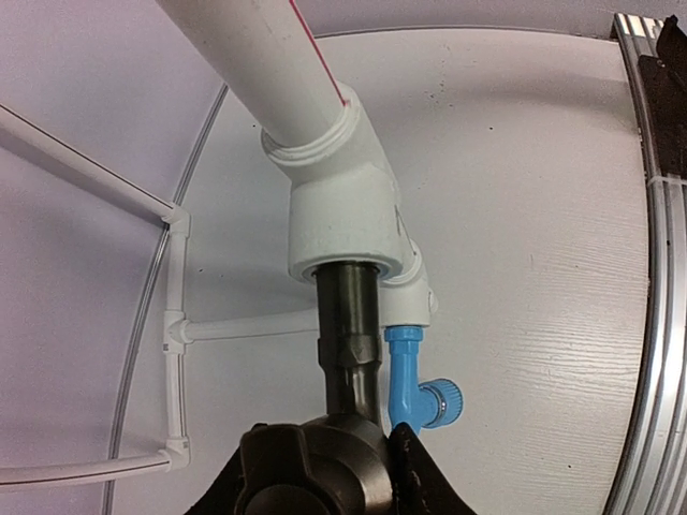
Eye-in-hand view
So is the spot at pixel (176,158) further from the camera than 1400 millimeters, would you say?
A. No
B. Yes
A

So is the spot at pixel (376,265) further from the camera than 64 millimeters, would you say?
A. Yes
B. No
A

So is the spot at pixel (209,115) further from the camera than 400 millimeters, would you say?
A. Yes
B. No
A

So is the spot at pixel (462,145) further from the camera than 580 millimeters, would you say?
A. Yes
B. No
B

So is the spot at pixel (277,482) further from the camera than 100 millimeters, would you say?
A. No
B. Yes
A

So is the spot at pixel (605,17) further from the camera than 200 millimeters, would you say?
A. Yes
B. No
A

